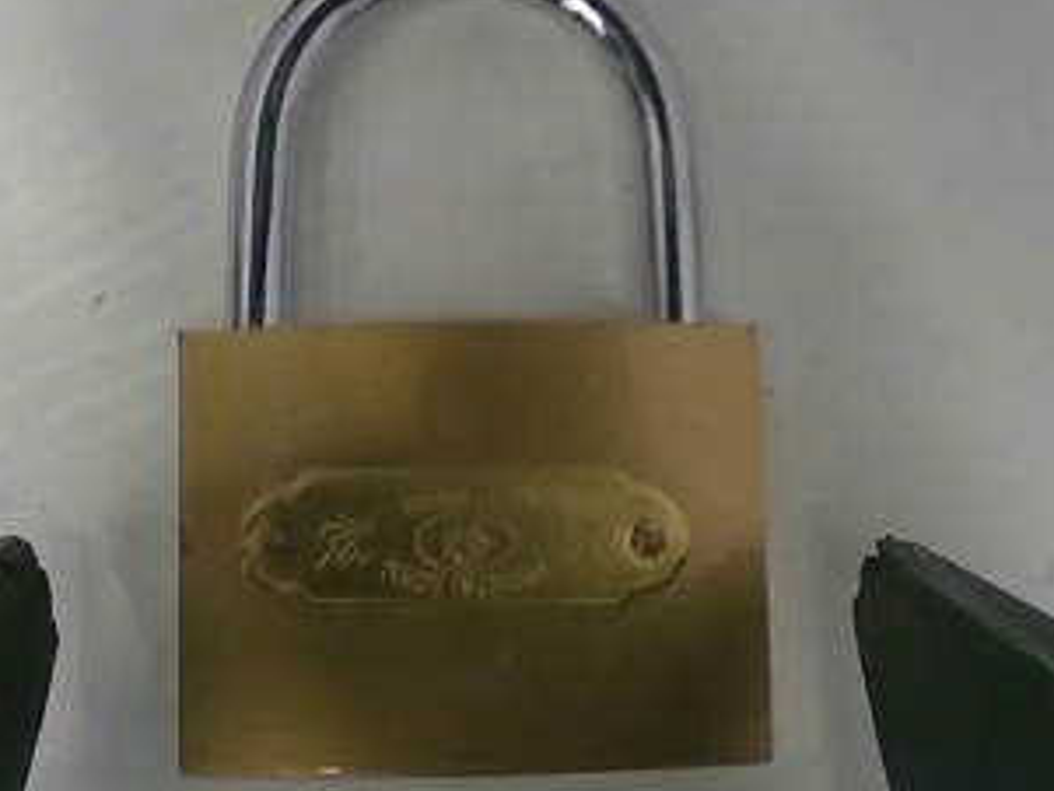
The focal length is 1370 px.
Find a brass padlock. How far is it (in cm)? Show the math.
Position in the image: (474, 547)
Edges: (180, 357), (758, 357)
Span in the image = 758 − 180 = 578 px
Actual span ≈ 6.5 cm
Depth = focal length × actual span ÷ span in the image = 1370 × 6.5 ÷ 578 = 15.4 cm
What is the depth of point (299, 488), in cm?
14.8
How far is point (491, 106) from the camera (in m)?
0.172
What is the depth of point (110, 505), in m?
0.164
